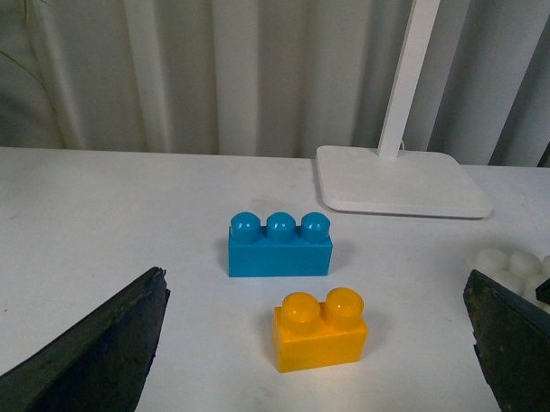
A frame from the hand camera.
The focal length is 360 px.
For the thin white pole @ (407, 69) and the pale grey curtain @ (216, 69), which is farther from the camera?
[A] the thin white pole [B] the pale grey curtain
B
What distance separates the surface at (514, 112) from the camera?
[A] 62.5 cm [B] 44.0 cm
A
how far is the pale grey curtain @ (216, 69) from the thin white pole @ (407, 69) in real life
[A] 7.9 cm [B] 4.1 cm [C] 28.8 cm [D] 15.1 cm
C
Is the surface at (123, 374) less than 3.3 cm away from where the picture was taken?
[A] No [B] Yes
A
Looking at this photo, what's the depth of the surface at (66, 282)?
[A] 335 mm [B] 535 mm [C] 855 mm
A
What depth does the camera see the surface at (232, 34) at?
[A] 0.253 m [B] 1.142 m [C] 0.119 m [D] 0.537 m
D
